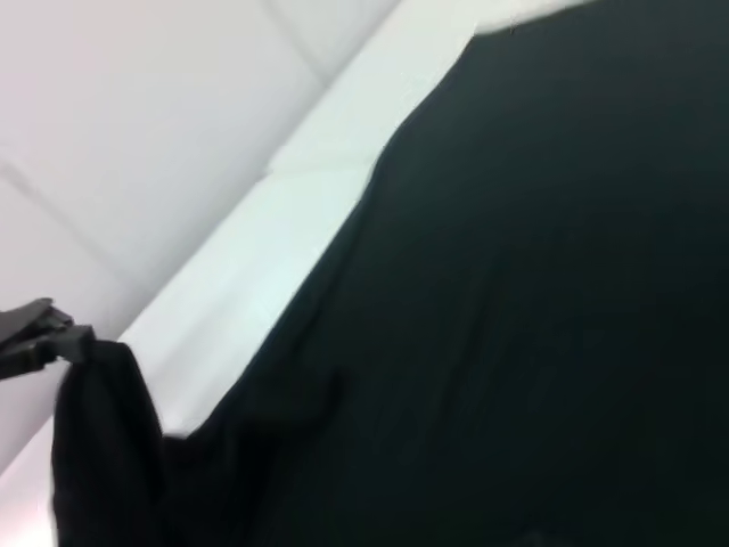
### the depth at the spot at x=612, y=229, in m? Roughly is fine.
The spot at x=612, y=229 sits about 0.42 m away.

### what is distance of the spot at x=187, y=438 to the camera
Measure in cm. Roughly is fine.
56 cm or so.

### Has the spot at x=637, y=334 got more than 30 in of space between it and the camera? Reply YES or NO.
NO.

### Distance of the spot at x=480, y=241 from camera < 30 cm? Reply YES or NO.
NO.

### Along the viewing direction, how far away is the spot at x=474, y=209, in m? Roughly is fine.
0.53 m.

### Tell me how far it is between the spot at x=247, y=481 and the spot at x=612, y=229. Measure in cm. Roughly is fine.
It comes to 29 cm.

